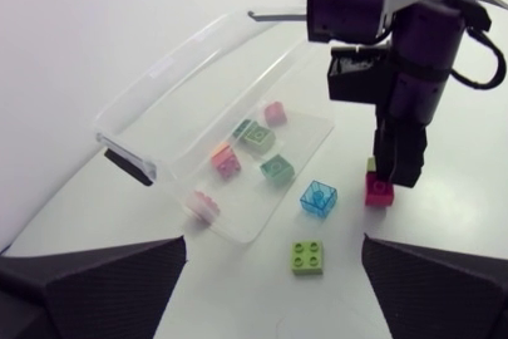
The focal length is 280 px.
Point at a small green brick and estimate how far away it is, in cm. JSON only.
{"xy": [307, 249], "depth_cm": 28.8}
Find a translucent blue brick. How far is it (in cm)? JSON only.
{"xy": [319, 197], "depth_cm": 32.4}
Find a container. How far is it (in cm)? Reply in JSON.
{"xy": [188, 124], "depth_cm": 40.7}
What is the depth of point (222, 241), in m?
0.344
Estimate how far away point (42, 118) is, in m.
0.458
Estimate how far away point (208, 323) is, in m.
0.279
